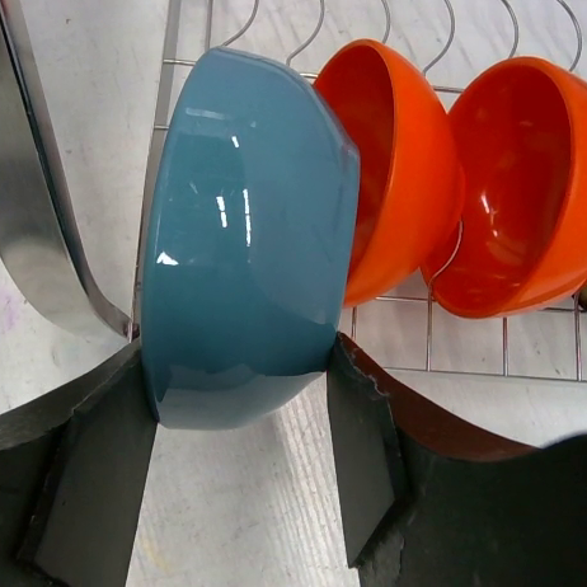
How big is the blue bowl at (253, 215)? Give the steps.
Actual size ≈ 9.3 cm
Opposite edges: (219, 428), (276, 63)
Apparent size = √((276 - 219)² + (428 - 63)²) = 369 px
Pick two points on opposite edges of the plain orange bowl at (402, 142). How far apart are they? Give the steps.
Actual size ≈ 8.6 cm
Opposite edges: (375, 41), (408, 274)
Apparent size = √((408 - 375)² + (274 - 41)²) = 235 px
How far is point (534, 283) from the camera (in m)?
0.182
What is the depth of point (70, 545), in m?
0.080
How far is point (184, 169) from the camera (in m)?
0.100
